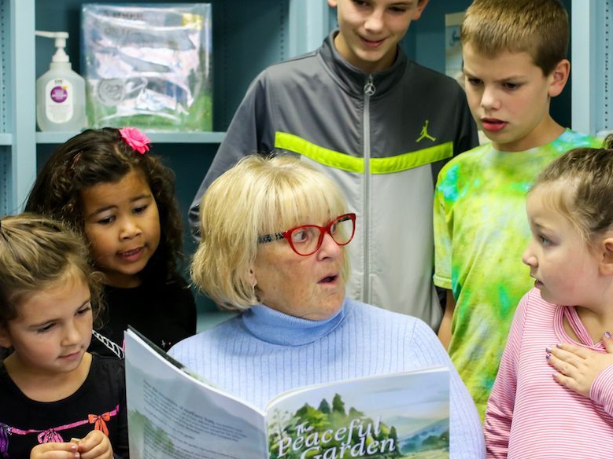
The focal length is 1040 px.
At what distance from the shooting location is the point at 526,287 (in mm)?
1905

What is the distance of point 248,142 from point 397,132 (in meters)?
0.32

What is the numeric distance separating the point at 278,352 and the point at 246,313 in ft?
0.31

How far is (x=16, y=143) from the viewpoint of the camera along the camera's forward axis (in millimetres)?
2369

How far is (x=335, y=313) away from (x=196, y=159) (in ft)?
4.94

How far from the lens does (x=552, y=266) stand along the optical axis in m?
1.61

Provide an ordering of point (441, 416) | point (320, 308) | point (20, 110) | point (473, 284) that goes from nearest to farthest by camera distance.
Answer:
point (441, 416) < point (320, 308) < point (473, 284) < point (20, 110)

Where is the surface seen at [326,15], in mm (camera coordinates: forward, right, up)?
(2793, 55, 578)

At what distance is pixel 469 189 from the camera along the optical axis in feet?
6.53

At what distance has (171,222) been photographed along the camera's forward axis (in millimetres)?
2166

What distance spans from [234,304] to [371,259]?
0.56 meters

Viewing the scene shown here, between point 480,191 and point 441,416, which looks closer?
point 441,416

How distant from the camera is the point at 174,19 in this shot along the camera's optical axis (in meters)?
2.68

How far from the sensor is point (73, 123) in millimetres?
2533

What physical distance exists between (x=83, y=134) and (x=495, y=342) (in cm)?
92

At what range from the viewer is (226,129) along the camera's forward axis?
3.11m

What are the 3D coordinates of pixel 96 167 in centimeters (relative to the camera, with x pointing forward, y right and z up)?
(201, -41, 12)

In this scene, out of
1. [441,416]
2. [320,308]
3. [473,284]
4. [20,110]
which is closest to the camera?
[441,416]

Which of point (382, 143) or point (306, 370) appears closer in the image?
point (306, 370)

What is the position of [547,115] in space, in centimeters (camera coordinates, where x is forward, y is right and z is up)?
(197, 46, 22)

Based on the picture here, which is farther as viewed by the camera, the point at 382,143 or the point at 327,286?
the point at 382,143

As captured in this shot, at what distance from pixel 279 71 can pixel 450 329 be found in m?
0.66

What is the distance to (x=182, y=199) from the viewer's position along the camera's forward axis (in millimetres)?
3059
